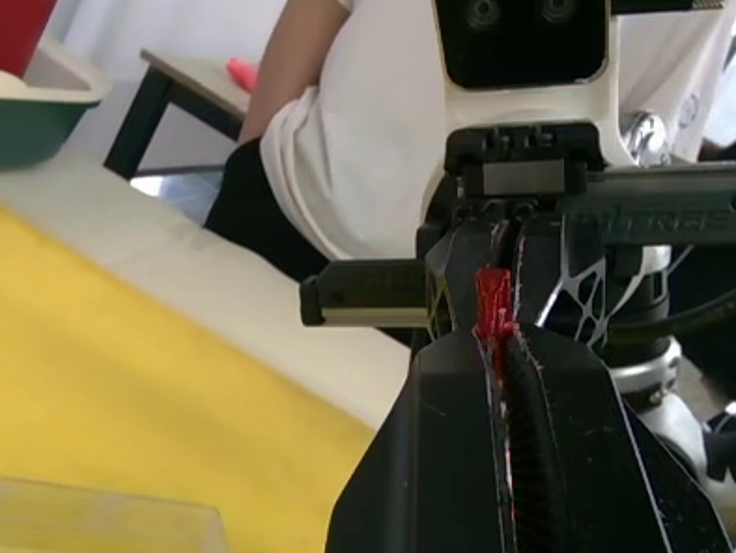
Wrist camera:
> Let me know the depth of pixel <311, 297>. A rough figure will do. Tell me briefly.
The distance between the lens and pixel <311, 297> is 0.21 m.
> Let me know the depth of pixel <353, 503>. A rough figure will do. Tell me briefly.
The distance between the lens and pixel <353, 503> is 0.06 m.
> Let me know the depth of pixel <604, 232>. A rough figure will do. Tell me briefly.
The distance between the lens and pixel <604, 232> is 0.18 m.
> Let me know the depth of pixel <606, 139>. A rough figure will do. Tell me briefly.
The distance between the lens and pixel <606, 139> is 0.18 m.
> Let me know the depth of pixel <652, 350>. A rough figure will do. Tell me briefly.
The distance between the lens and pixel <652, 350> is 0.31 m.
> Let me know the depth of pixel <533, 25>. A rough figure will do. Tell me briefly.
The distance between the lens and pixel <533, 25> is 0.17 m.
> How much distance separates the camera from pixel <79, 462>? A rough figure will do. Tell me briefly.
The z-distance from the camera to pixel <79, 462> is 0.35 m.
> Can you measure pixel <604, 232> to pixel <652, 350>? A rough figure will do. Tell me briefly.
The distance separating pixel <604, 232> and pixel <652, 350> is roughly 0.15 m.
